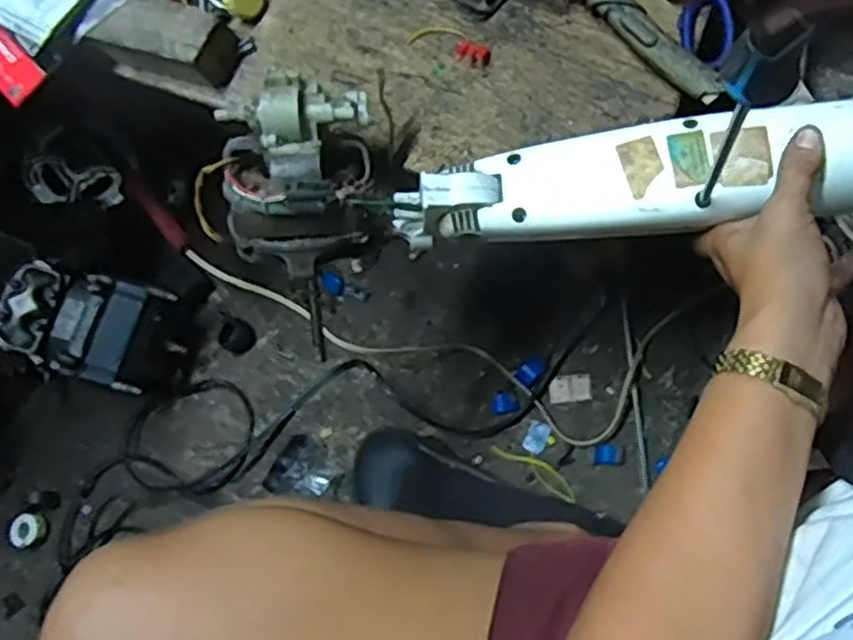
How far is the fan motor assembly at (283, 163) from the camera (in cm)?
46.3
